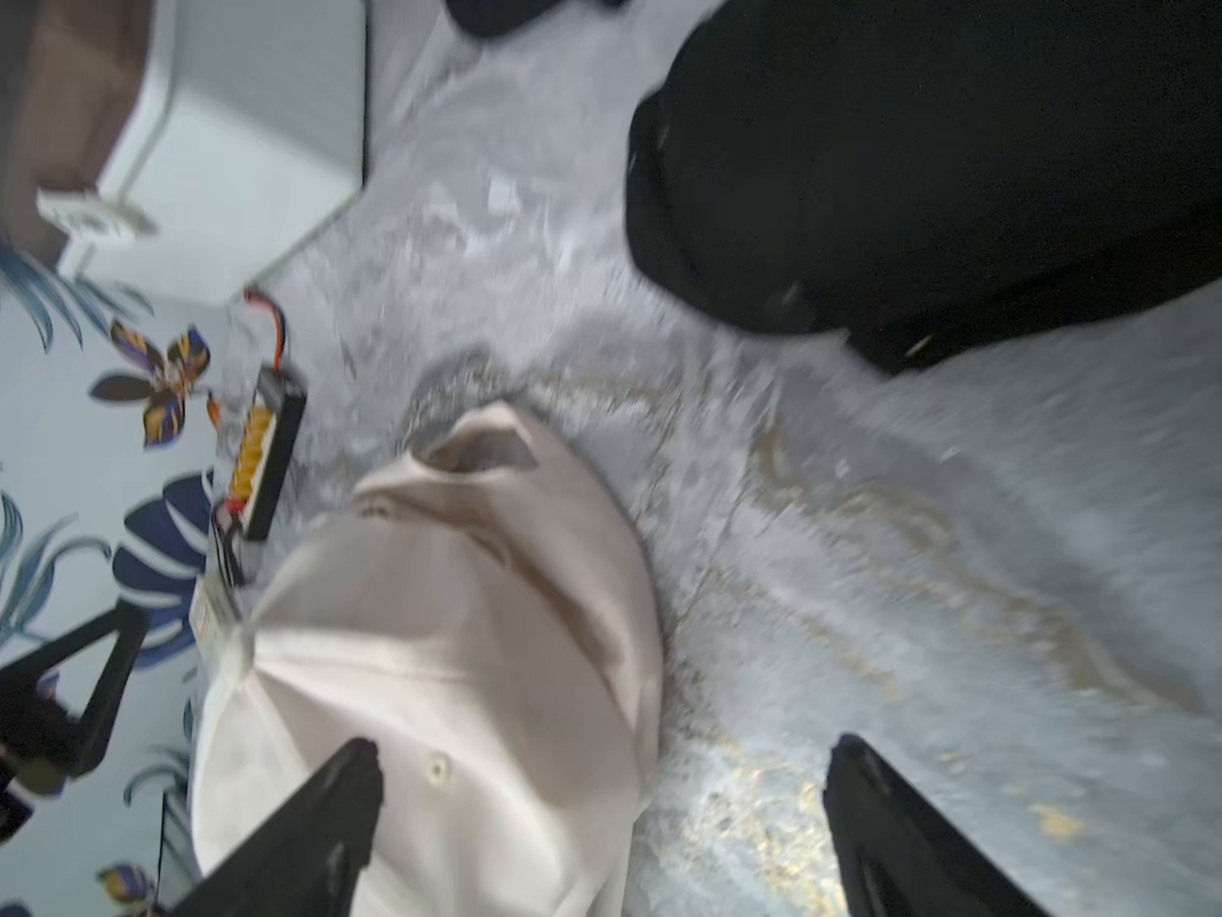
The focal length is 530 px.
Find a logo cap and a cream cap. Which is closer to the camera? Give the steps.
Logo cap: pixel (981, 164), depth: about 11.8 cm
Cream cap: pixel (446, 616), depth: about 19.1 cm
Depths: 11.8 < 19.1
Answer: logo cap
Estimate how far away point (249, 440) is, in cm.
46.6
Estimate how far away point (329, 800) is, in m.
0.078
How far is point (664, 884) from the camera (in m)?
0.215
